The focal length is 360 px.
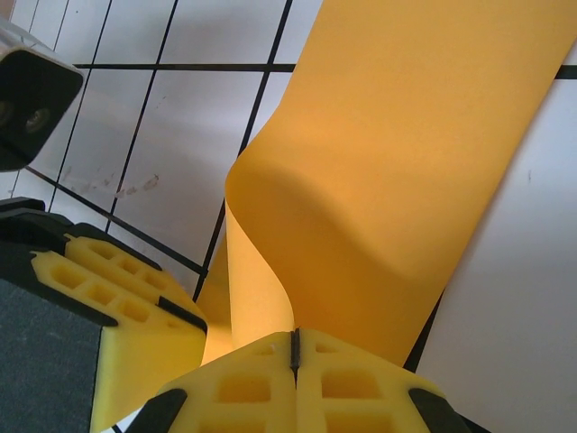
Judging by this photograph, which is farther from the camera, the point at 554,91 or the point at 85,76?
the point at 85,76

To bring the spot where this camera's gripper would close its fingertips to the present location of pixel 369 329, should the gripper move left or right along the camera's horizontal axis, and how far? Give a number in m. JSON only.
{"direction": "right", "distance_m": 0.024}

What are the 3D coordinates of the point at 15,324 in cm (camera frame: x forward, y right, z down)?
(9.6, -7.4, 2.8)

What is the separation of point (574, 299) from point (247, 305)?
8.8 centimetres

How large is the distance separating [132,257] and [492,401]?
0.14 m

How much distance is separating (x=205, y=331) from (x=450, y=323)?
0.283 ft

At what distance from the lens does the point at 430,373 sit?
0.342ft

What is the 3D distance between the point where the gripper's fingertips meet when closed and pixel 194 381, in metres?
0.03

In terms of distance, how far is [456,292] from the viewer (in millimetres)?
104

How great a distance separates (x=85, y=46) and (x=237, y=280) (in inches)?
11.61

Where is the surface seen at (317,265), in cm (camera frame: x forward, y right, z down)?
(13.0, 1.1, 1.7)

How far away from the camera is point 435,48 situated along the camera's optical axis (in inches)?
4.61

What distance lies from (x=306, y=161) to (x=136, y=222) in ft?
0.40

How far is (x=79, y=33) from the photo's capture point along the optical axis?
0.31 m

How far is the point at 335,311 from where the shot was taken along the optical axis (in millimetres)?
123

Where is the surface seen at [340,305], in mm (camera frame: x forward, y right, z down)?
(123, 18, 29)

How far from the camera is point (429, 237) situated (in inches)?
4.31

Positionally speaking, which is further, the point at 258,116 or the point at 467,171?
the point at 258,116

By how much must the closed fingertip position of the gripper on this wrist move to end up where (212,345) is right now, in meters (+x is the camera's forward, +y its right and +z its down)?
(0.065, -0.036, 0.021)

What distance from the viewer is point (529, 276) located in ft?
0.31

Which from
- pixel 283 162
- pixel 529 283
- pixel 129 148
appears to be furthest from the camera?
pixel 129 148

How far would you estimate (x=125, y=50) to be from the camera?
0.834ft

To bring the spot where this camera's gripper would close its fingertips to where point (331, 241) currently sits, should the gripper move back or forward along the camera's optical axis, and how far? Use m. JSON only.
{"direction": "forward", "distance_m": 0.036}

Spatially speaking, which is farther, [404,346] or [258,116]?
[258,116]

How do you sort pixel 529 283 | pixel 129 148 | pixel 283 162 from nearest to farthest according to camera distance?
pixel 529 283 → pixel 283 162 → pixel 129 148

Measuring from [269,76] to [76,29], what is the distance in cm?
26.2

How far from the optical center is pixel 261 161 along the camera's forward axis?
0.507 ft
